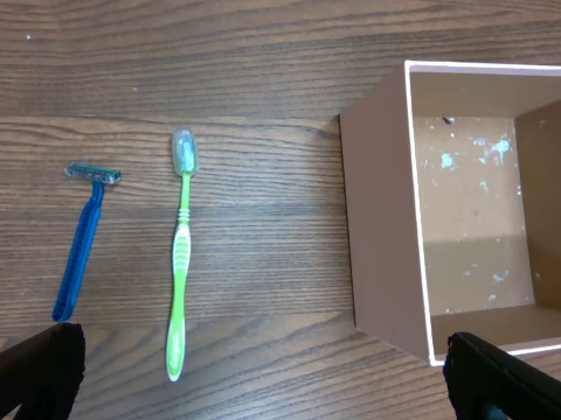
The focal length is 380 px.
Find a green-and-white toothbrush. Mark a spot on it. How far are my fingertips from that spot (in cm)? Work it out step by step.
Where the fingertips would meet: at (259, 345), depth ≈ 9.5 cm
Green-and-white toothbrush: at (182, 144), depth ≈ 27.9 cm
Forward = object depth - fingertip depth = 27.9 - 9.5 = 18.4 cm
Right of the fingertips ≈ -5.8 cm
Down from the fingertips ≈ -8.3 cm
Straight-line distance = sqrt(forward^2 + right^2 + down^2) = sqrt(18.4^2 + (-5.8)^2 + (-8.3)^2) = 21.0 cm
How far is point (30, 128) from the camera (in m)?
0.28
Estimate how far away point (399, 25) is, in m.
0.35
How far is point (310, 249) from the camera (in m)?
0.32
